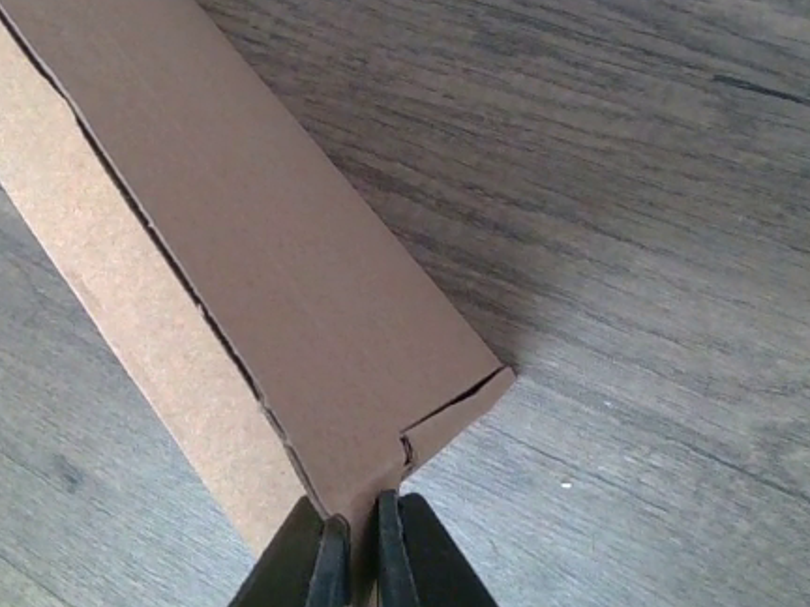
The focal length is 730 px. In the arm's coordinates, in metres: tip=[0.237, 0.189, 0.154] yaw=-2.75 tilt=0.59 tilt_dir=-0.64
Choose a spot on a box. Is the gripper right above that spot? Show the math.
Box: at (308, 366)
Where the gripper would land: (362, 534)
Offset right in the image ≈ -0.018 m
Offset up in the image ≈ 0.019 m
Image right, in the arm's axes = (cos(yaw), sin(yaw)) = (cos(-2.75), sin(-2.75)) = (-0.924, -0.382)
Image up, in the arm's axes = (-sin(yaw), cos(yaw)) = (0.382, -0.924)
Move = offset right * image right + offset up * image up = -0.018 * (-0.924, -0.382) + 0.019 * (0.382, -0.924) = (0.024, -0.011) m
Target = tip + move = (0.237, 0.189) + (0.024, -0.011) = (0.261, 0.178) m
Length of the move = sqrt(0.024^2 + (-0.011)^2) = 0.026 m
Lined up (within 0.02 m)? 0.026 >= 0.02, so no
